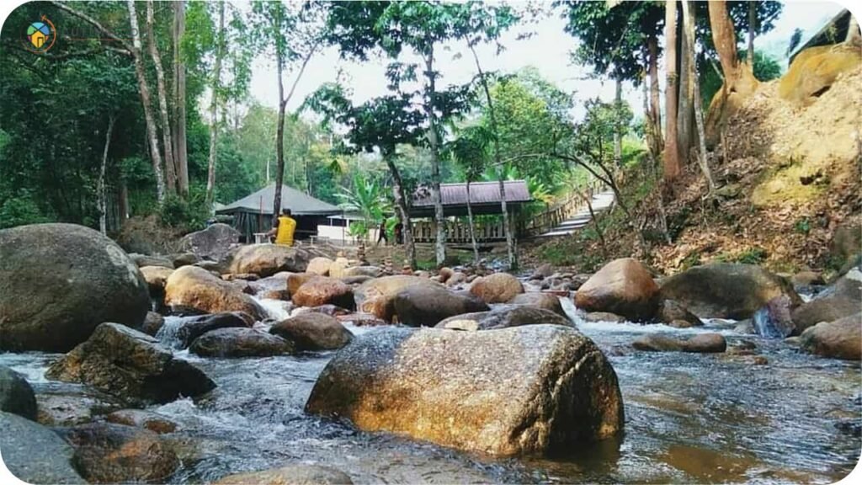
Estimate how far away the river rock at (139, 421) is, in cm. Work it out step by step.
Edge pixels: (108, 413), (177, 429)
Real size ≈ 35.7 cm
Size in the image = sqrt((177 - 108)^2 + (429 - 413)^2) = 71 px
Focal length ≈ 600 px
Distance from the camera = focal length * real size / size in the image = 600 * 35.7 / 71 = 301.7 cm
